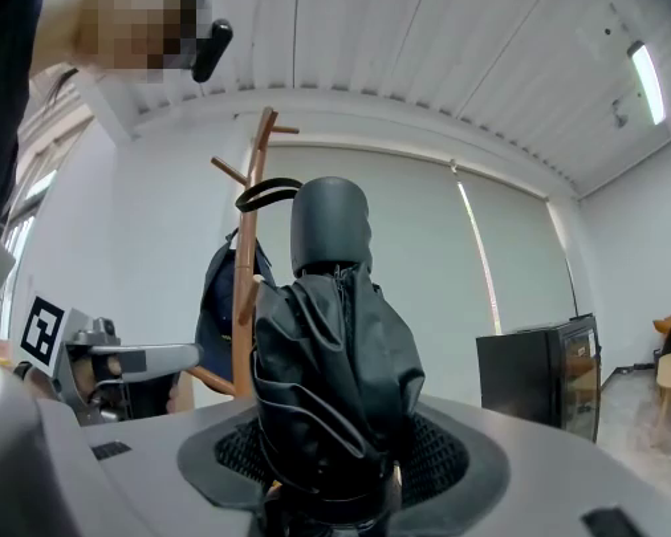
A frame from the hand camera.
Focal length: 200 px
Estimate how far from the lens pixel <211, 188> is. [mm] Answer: Approx. 1065 mm
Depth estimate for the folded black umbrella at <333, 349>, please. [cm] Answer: Approx. 7.0 cm
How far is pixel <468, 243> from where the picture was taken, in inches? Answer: Approx. 56.9 in
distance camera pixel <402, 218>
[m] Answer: Approx. 1.405 m
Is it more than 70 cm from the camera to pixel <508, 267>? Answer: Yes
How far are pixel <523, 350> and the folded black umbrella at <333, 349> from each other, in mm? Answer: Approx. 832 mm
